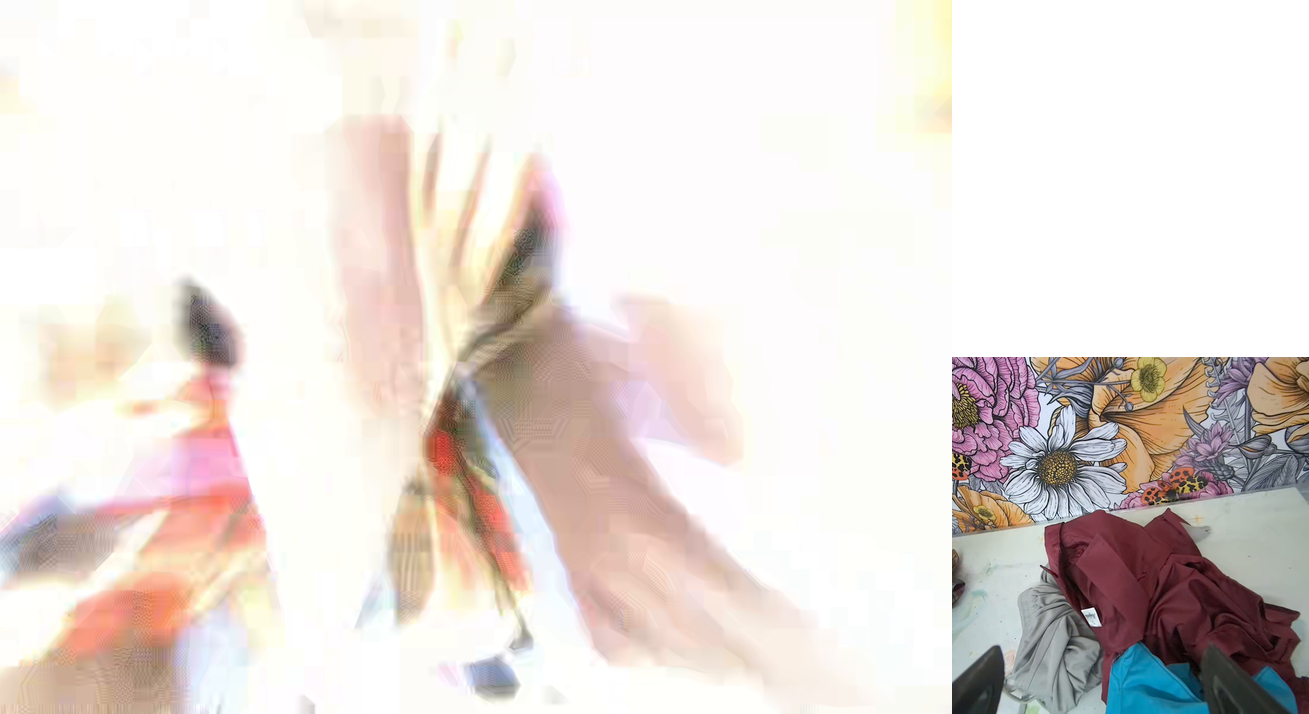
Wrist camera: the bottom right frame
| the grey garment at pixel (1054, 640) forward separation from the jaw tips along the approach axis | 150 mm |
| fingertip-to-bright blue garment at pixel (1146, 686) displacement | 45 mm to the right, 130 mm down, 62 mm forward |
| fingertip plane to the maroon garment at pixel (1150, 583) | 172 mm |
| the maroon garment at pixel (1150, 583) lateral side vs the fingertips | Right |
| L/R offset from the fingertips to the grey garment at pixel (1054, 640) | 67 mm to the left |
